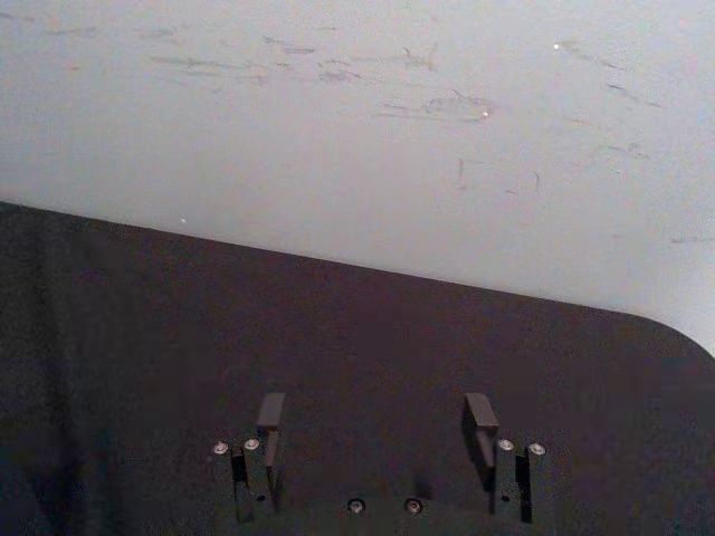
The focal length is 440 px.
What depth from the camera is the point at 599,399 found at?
31.1 centimetres

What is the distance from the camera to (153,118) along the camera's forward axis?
38.2cm

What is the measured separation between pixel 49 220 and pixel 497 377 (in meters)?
0.433

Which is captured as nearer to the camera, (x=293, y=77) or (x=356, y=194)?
(x=293, y=77)

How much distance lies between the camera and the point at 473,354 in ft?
1.088

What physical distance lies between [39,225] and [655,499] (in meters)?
0.535

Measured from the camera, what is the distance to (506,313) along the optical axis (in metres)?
0.374

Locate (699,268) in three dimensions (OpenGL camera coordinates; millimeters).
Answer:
(297, 0, -375)

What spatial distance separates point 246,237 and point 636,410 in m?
0.354

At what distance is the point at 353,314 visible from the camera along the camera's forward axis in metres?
0.353

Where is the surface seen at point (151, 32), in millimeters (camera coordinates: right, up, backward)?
(-161, 186, -345)

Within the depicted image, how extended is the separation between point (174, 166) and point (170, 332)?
6.61 inches

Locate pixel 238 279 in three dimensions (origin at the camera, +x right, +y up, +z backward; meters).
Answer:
(-0.100, -0.010, -0.376)

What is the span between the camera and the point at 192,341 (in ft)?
1.020

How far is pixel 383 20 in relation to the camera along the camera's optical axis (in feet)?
1.030

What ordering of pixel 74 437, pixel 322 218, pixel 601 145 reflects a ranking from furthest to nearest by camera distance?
pixel 322 218 > pixel 601 145 > pixel 74 437

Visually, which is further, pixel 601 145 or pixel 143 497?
pixel 601 145

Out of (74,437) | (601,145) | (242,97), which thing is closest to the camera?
(74,437)

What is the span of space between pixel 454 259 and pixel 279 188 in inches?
6.78

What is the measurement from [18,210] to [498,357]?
0.473 metres

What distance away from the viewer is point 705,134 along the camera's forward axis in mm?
320

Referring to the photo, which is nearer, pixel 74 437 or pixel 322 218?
pixel 74 437

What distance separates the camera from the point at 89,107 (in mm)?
386
